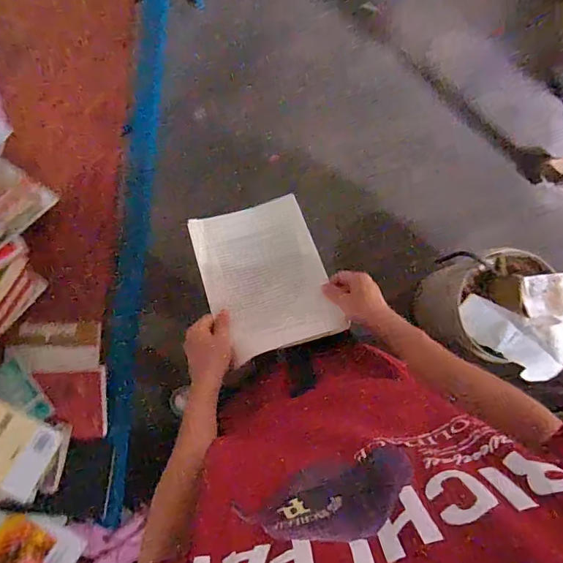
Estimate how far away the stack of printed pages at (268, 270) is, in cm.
73.2
